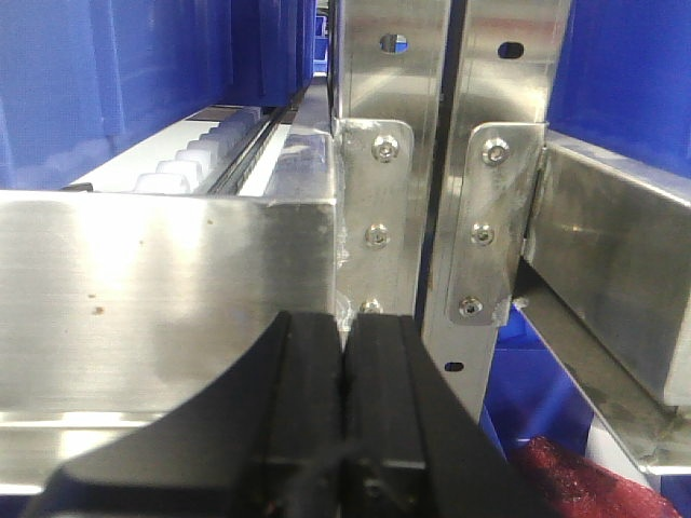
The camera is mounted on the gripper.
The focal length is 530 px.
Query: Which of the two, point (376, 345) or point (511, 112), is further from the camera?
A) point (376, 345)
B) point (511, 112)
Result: B
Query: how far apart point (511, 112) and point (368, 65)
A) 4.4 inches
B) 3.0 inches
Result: B
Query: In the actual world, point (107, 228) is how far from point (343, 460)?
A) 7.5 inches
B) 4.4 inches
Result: B
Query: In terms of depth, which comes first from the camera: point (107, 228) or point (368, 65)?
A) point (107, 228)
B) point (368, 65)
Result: A
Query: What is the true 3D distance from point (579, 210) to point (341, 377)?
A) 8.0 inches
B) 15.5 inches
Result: A
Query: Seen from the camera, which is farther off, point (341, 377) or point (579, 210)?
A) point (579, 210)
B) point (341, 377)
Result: A
